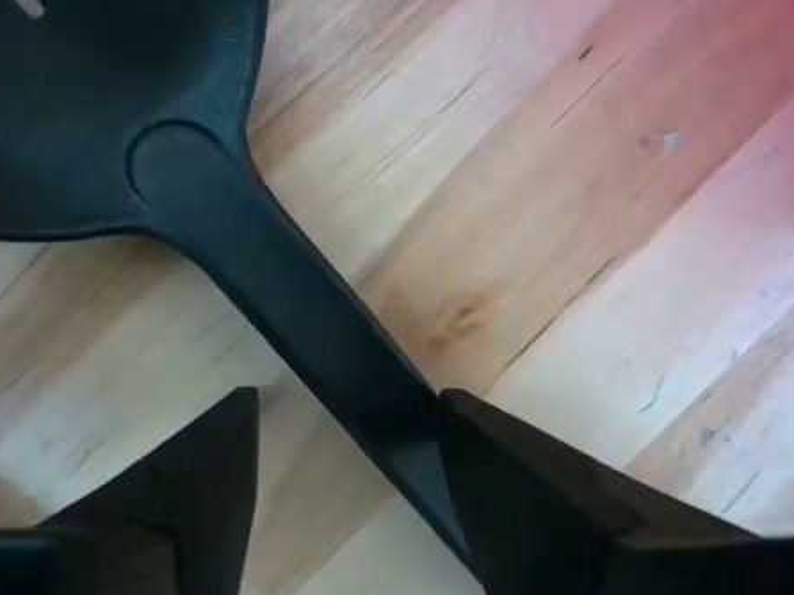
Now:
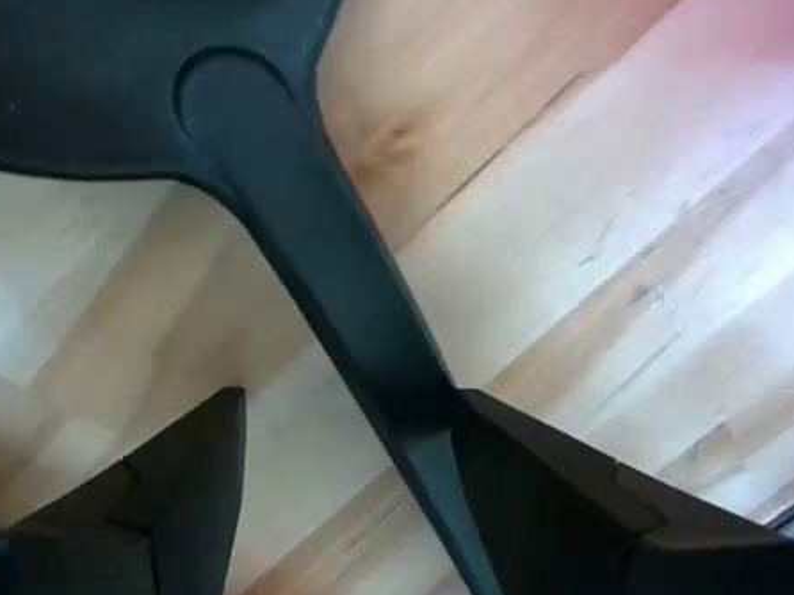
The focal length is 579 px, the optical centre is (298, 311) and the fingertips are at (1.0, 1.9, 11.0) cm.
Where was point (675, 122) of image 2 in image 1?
[708, 286]
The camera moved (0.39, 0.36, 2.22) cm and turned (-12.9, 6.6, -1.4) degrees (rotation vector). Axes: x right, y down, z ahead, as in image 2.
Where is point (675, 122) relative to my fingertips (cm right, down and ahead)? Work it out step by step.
Same point in image 1: (708, 286)
Lens distortion: small
Without the rotation = (708, 286) rotated by (12.9, -6.6, 1.4) degrees = (628, 167)
Shift in x = 628 - 675 = -47 px
Pixels from centre = 628 - 298 = 330 px
Depth = (focal length · move right - pixels from centre · move ahead) / shift = (579 · 0.39 - 330 · 2.22) / (-47) = (225.81 - 732.6) / (-47) = -506.79 / (-47) = 10.8 cm
Right of the camera = (x - centre x) · depth / focal length = (675 - 298) · 10.8 / 579 = 7.0 cm
Down from the camera = (y - centre y) · depth / focal length = (122 - 311) · 10.8 / 579 = -3.5 cm
Offset = (right, down, depth) - fingertips = (7.0, -3.5, 10.8) - (1.0, 1.9, 11.0) = (6.0, -5.4, -0.2) cm
Would closing now pinch that exact spot? no
